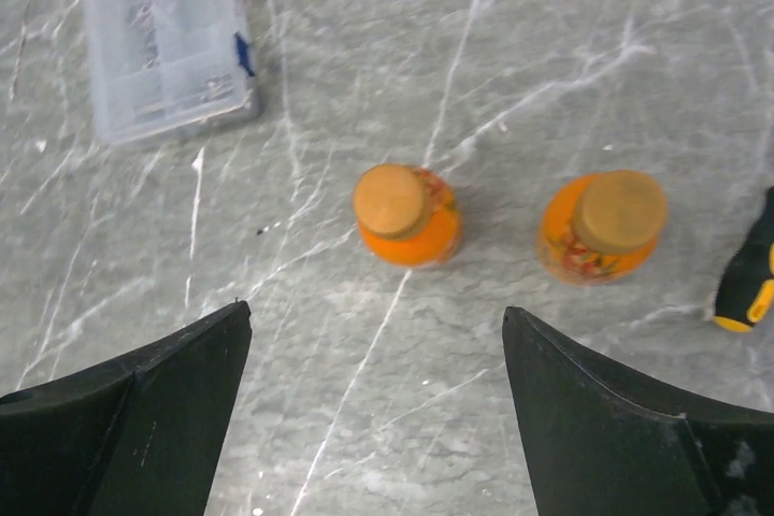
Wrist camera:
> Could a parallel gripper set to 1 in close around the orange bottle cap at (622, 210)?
nope
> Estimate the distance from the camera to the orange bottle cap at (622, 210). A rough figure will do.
9 in
